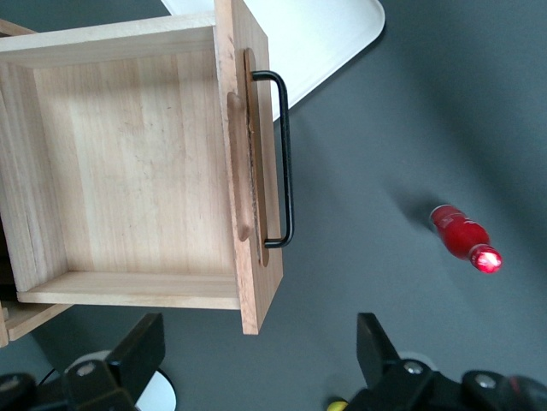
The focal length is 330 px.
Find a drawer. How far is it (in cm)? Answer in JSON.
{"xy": [141, 163], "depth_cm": 40.6}
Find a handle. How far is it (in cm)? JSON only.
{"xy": [286, 163], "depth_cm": 31.0}
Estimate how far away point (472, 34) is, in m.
0.48
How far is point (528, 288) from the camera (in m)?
0.53
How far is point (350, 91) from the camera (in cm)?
53.2
